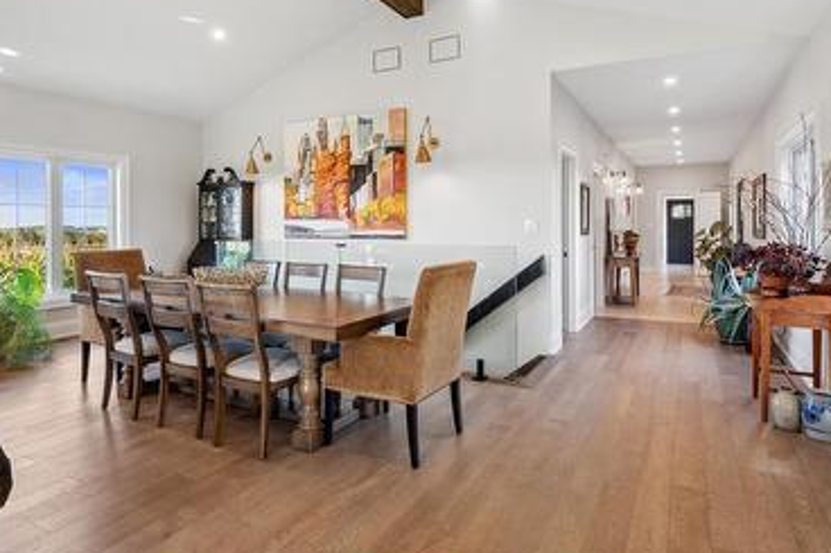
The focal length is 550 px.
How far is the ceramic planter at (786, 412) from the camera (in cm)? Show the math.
Edges: (784, 388), (784, 430)
Actual span ≈ 24.1 cm
Span in pixels = 430 − 388 = 42 px
Distance from the camera = focal length × actual span / span in pixels = 550 × 24.1 / 42 = 315.6 cm
